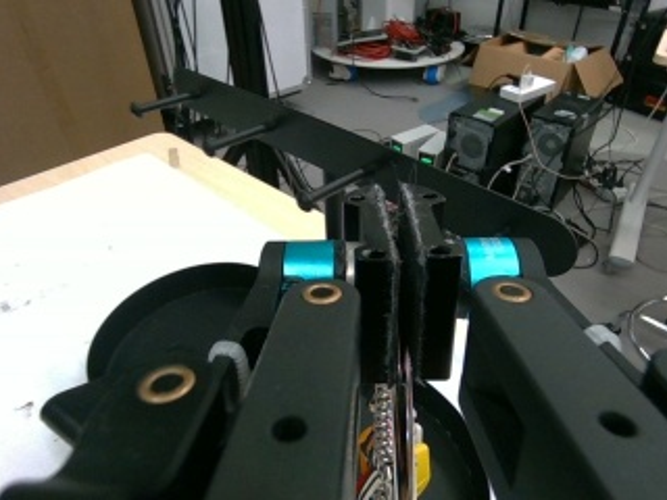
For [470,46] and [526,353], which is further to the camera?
[470,46]

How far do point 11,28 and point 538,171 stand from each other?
1.780m

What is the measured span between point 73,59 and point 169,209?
4.804ft

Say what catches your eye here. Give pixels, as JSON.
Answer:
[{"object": "boxes", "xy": [528, 63]}]

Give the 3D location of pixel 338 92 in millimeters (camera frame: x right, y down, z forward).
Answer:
(32, -890, 2561)

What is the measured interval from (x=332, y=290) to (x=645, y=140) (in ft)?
8.033

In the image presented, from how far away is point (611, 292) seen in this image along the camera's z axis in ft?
4.269

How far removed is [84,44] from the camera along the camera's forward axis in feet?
5.310

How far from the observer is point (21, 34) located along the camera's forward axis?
149.8cm

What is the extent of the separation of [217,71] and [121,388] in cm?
207.0

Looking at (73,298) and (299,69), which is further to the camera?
(299,69)

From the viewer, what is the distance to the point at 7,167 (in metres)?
1.655

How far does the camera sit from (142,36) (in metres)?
1.760

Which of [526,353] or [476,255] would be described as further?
[476,255]

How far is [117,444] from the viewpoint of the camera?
5.1cm

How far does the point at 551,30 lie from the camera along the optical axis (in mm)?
2756

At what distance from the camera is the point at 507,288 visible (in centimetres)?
7.6

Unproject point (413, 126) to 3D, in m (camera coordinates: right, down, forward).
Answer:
(0.393, -0.604, 2.190)
